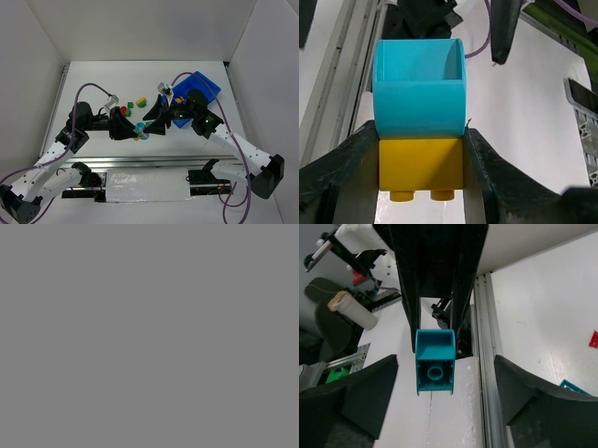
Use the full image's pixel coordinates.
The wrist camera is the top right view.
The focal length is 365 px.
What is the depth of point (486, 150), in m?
0.113
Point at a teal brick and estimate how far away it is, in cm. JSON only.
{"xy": [417, 94], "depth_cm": 12.6}
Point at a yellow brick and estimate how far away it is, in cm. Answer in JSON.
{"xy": [420, 164], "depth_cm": 13.4}
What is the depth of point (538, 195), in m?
0.077
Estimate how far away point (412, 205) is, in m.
0.479
